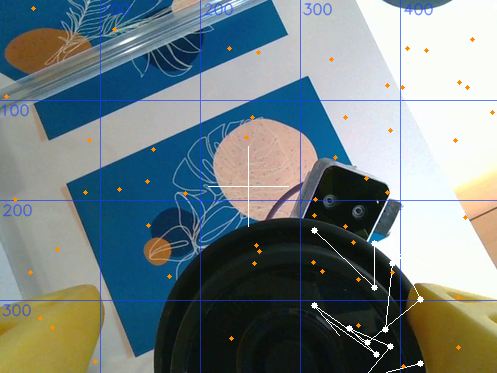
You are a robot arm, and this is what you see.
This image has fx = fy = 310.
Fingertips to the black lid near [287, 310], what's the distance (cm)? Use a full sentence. Distance from the claw tips to the black lid near [287, 310] is estimated at 1.4 centimetres.
